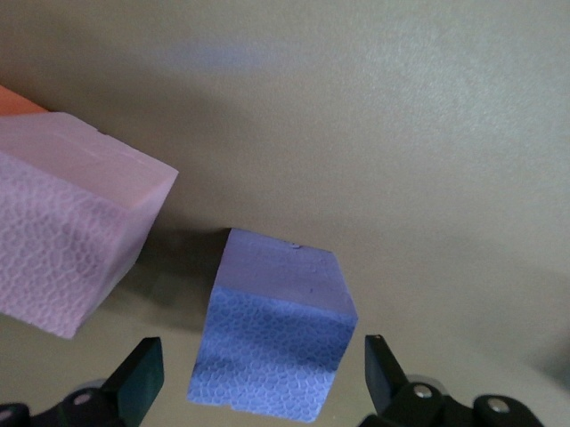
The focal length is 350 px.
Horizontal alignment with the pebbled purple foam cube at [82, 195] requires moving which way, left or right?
To bring the tool in line with the pebbled purple foam cube at [82, 195], nudge it left.
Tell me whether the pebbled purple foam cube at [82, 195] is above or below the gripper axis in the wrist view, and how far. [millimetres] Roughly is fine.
To line the gripper up with the pebbled purple foam cube at [82, 195] in its own frame, it must move 72 millimeters up.
